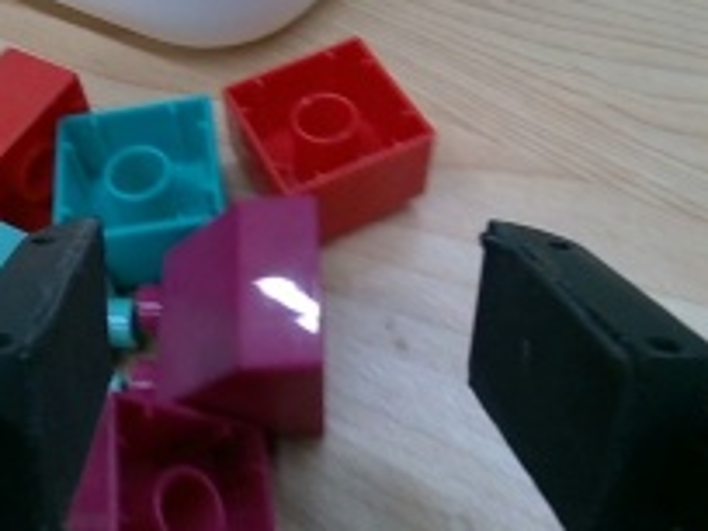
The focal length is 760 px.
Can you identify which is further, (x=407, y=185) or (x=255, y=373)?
(x=407, y=185)

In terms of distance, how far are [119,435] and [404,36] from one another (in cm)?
12.9

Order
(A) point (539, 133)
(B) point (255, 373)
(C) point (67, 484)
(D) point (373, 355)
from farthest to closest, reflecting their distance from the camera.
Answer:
(A) point (539, 133) → (D) point (373, 355) → (B) point (255, 373) → (C) point (67, 484)

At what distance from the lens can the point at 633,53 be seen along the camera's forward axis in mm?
189

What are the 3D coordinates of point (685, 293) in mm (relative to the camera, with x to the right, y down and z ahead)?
(62, 5, 156)

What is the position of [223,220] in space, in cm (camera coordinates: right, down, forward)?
(-2.2, -0.8, 12.7)

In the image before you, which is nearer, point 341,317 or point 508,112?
point 341,317

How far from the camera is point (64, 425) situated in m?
0.075

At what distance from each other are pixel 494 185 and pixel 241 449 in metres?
0.081

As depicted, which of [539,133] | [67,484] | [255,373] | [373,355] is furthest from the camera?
[539,133]

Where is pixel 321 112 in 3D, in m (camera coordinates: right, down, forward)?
(-0.007, -0.031, 0.155)

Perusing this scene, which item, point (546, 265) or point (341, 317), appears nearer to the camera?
point (546, 265)

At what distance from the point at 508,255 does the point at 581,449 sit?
0.080ft

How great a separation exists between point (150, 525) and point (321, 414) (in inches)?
1.35

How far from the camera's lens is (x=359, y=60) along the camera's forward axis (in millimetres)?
159

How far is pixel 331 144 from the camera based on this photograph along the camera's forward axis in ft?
0.483

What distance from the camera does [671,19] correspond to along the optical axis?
196mm

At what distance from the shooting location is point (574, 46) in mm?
191

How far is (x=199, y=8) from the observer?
0.165m

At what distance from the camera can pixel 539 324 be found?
8.8 centimetres

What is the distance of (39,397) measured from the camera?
0.222ft

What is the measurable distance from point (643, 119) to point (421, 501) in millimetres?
100

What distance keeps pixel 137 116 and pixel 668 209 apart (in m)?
0.110
